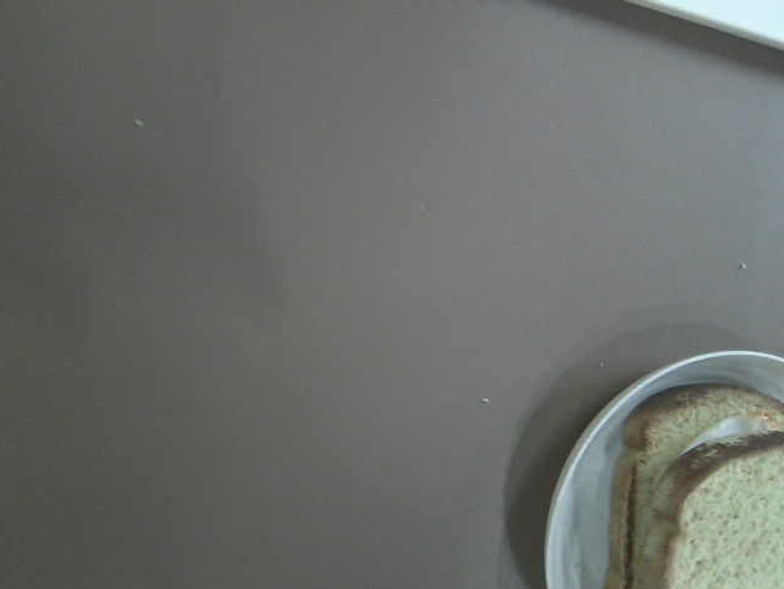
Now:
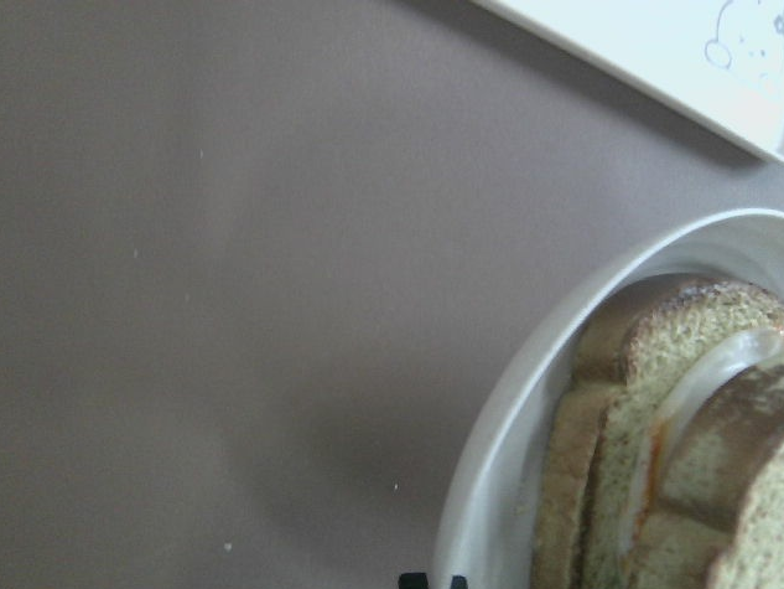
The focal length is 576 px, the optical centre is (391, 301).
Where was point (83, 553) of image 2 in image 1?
[395, 385]
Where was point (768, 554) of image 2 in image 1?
moved
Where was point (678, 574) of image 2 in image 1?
moved
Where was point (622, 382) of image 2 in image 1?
moved
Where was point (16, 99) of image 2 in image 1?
[343, 85]
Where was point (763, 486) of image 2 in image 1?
moved
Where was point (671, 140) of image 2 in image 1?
out of view
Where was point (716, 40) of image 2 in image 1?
out of view
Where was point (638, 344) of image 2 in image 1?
moved
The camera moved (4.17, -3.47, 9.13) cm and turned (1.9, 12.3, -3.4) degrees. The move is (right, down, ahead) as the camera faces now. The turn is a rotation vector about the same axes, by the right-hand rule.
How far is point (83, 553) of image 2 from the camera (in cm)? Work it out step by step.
Same point in image 1: (395, 385)
Lens distortion: small
Without the rotation = (395, 385) rotated by (-1.9, -12.3, 3.4) degrees = (264, 403)
Parallax in x = 264 - 83 = 181 px
Pixels from centre = 264 - 391 = -127 px
Depth = (focal length * move right - pixels from centre * move ahead) / parallax = (576 * 4.17 - (-127) * 9.13) / 181 = (2401.92 - (-1159.51)) / 181 = 3561.43 / 181 = 19.7 cm
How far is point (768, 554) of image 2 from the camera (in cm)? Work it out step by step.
Same point in image 1: it moved, so can't triangulate
Depth: about 12.8 cm
